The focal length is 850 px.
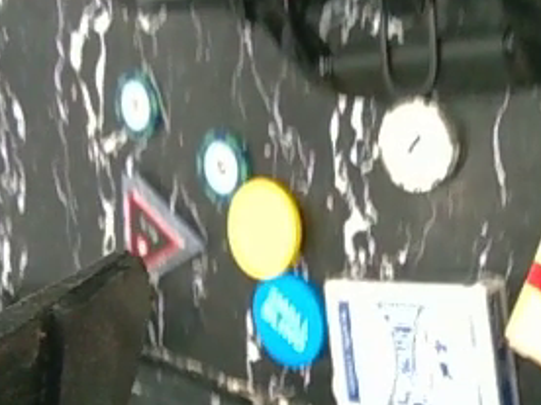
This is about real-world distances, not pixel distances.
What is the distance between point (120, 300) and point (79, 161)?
449mm

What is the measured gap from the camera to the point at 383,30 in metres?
0.351

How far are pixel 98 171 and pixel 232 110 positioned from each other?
0.135 m

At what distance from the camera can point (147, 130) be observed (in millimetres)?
516

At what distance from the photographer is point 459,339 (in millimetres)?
359

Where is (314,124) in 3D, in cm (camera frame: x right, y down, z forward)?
(2.3, -3.9, 42.4)

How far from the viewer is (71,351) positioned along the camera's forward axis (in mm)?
120

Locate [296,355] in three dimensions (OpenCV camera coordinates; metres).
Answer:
(0.015, 0.080, 0.452)

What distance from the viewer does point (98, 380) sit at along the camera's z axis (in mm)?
131

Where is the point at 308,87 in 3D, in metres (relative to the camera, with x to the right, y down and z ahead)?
(0.020, -0.058, 0.422)

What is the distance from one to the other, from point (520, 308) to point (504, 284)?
27 millimetres

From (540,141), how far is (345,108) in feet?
0.342

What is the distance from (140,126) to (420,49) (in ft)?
0.735

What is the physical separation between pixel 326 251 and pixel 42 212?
26.3 centimetres

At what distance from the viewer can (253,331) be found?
481mm

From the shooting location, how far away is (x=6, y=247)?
0.662 m

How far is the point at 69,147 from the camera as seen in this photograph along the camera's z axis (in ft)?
1.909

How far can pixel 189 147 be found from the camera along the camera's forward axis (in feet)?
1.625
